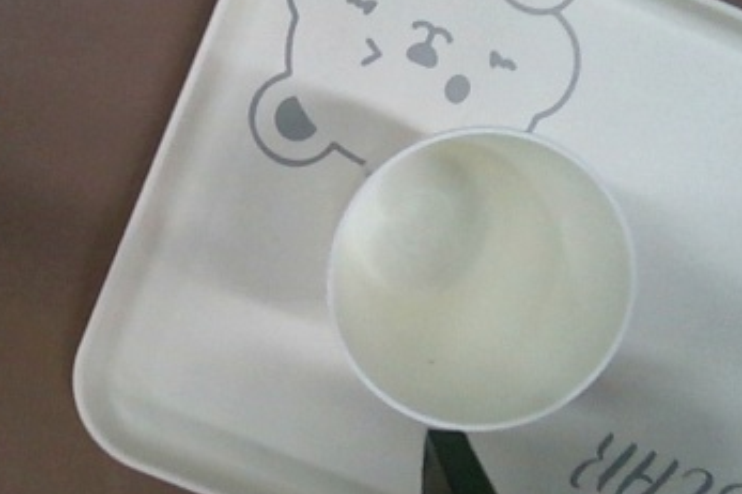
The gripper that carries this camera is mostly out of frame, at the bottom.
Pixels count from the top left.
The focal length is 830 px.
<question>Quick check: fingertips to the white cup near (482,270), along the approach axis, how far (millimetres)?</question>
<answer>111 mm.</answer>
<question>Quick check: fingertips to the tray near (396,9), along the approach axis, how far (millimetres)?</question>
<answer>120 mm.</answer>
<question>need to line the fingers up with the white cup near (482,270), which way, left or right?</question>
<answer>Right.</answer>
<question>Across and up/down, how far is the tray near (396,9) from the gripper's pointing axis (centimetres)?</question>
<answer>Right: 5.8 cm, up: 10.4 cm.</answer>
